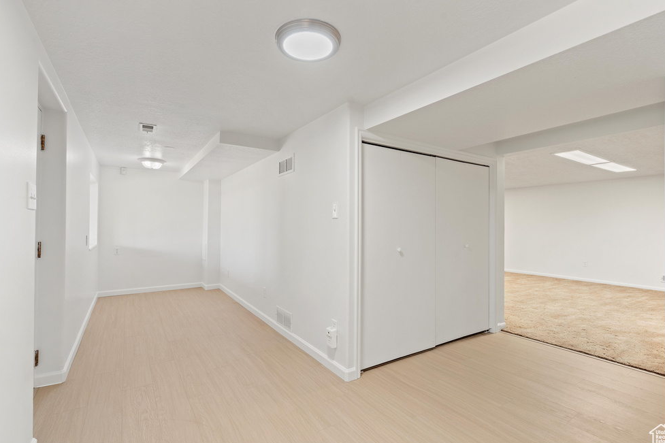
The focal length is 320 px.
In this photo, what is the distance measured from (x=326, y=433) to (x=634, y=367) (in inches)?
117

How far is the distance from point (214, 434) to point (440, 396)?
1613 mm

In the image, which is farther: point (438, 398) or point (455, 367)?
point (455, 367)

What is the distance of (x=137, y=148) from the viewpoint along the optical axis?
4403 mm

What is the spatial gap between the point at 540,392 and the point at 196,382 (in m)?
2.76

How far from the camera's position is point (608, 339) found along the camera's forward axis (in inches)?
146

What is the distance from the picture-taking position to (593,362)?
10.2 feet

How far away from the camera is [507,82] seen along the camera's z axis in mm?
1925

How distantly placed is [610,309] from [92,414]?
6.61 metres

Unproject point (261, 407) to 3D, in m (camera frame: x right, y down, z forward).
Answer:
(-0.51, 1.33, 2.33)

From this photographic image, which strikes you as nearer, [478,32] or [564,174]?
[478,32]

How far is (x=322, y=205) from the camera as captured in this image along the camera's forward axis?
3156 mm

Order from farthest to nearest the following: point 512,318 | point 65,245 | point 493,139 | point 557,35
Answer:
point 512,318 > point 493,139 > point 65,245 > point 557,35

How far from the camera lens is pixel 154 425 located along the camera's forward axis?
2110 mm

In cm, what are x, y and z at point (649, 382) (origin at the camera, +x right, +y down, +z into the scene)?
(263, 134, 271)

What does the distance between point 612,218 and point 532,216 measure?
164 cm

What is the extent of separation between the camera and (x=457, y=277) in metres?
3.65

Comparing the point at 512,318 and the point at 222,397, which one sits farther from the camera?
the point at 512,318

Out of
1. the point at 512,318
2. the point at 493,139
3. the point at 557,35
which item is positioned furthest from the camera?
the point at 512,318

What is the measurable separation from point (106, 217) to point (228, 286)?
2.50 m

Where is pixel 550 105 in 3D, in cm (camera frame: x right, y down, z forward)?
(153, -82, 229)

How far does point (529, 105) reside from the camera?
2288mm

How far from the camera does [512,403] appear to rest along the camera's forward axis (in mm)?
2370
